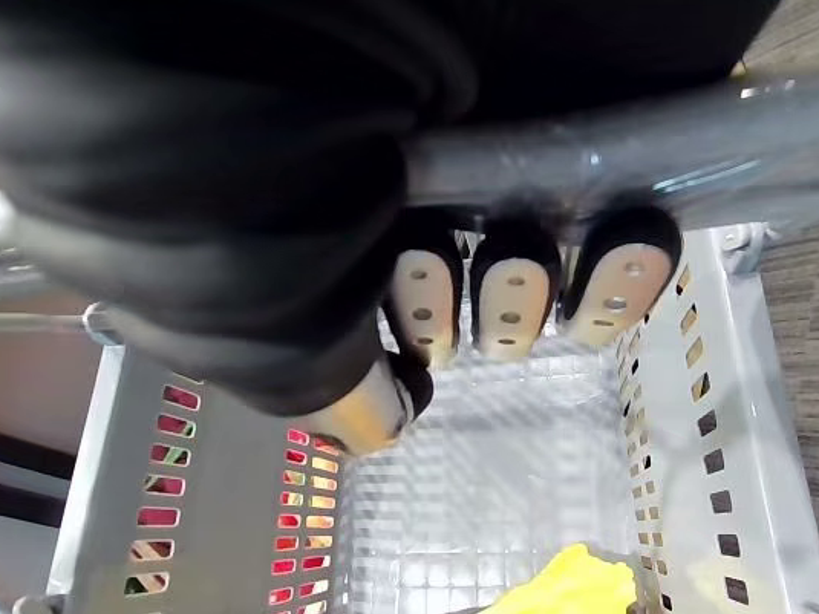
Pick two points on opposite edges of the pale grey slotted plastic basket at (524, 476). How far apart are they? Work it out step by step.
Physical span ≈ 26.1 cm
Edges: (75, 476), (802, 476)
Span in the image = 802 − 75 = 727 px
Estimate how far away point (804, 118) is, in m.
0.06
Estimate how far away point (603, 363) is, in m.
0.33
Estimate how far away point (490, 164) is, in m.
0.07
